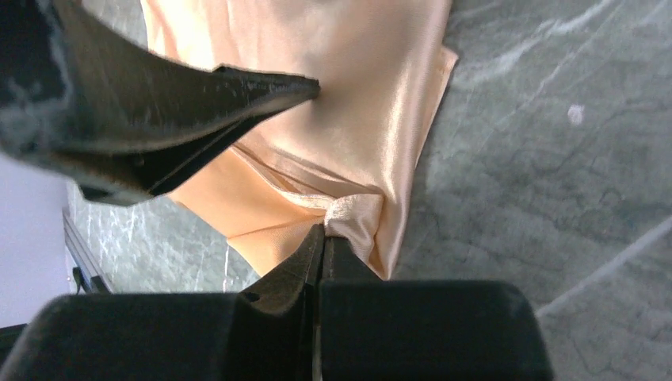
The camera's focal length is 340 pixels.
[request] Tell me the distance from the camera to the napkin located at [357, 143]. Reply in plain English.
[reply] Around 142 millimetres.
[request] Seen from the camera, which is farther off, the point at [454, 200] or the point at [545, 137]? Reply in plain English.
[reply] It would be the point at [454, 200].
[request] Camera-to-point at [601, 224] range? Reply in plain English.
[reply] 93 millimetres from the camera.
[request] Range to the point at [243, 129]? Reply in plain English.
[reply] Around 139 millimetres.
